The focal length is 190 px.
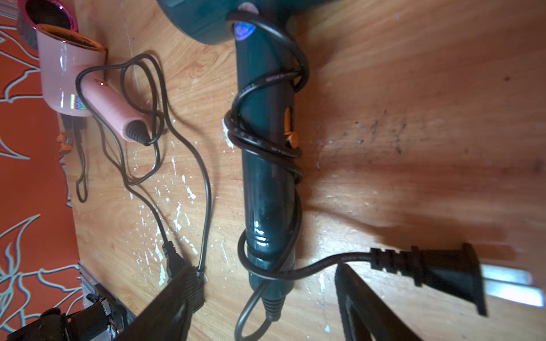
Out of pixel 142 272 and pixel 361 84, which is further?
pixel 142 272

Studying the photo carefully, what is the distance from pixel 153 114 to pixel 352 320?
0.897ft

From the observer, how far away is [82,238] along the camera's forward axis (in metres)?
0.565

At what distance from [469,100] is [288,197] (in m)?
0.099

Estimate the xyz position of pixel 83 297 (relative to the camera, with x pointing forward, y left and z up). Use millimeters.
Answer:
(636, 611, -408)

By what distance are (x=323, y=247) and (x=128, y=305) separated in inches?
18.33

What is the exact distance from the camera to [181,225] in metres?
0.246

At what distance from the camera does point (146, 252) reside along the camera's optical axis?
1.037 ft

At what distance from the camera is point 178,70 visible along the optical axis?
0.216 meters

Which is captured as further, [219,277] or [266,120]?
[219,277]

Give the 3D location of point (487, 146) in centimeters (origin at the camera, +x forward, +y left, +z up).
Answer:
(8.8, -10.2, 0.8)

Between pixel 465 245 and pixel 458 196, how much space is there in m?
0.023

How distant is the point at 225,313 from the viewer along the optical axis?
212mm

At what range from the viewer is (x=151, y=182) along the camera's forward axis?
28.0 cm

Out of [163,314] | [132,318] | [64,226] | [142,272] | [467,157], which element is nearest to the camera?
[163,314]

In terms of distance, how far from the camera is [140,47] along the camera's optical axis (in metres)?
0.261

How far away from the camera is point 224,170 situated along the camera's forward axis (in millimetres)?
190
